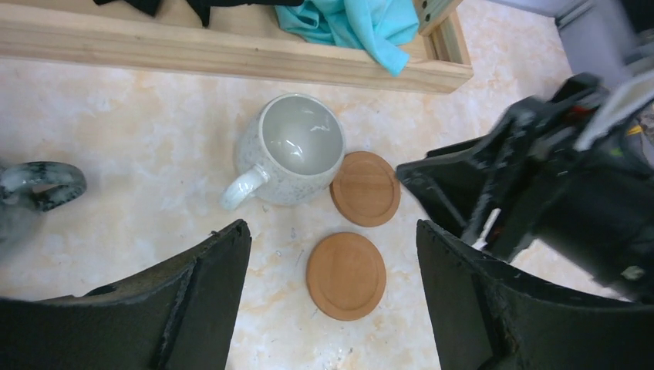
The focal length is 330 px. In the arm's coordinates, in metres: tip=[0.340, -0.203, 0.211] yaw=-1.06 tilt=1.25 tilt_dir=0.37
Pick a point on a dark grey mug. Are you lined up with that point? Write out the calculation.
Dark grey mug: at (23, 203)
Spot straight below the gripper: (255, 270)
Offset right in the image ≈ -0.171 m
Offset up in the image ≈ 0.034 m
Image right, in the arm's axes = (cos(yaw), sin(yaw)) = (cos(-1.06), sin(-1.06)) = (0.489, -0.872)
Image up, in the arm's axes = (-sin(yaw), cos(yaw)) = (0.872, 0.489)
Move = offset right × image right + offset up × image up = -0.171 × (0.489, -0.872) + 0.034 × (0.872, 0.489) = (-0.054, 0.166) m
Goal = tip + move = (0.340, -0.203) + (-0.054, 0.166) = (0.286, -0.037) m
Length of the move = √((-0.054)² + 0.166²) = 0.175 m
Lined up (within 0.02 m)? 0.175 ≥ 0.02, so no
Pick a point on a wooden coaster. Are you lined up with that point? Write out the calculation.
Wooden coaster: at (346, 269)
Spot straight below the gripper: (255, 270)
Offset right in the image ≈ 0.093 m
Offset up in the image ≈ 0.004 m
Image right, in the arm's axes = (cos(yaw), sin(yaw)) = (cos(-1.06), sin(-1.06)) = (0.489, -0.872)
Image up, in the arm's axes = (-sin(yaw), cos(yaw)) = (0.872, 0.489)
Move = offset right × image right + offset up × image up = 0.093 × (0.489, -0.872) + 0.004 × (0.872, 0.489) = (0.049, -0.079) m
Goal = tip + move = (0.340, -0.203) + (0.049, -0.079) = (0.389, -0.282) m
Length of the move = √(0.049² + (-0.079)²) = 0.093 m
Lined up (within 0.02 m)? 0.093 ≥ 0.02, so no
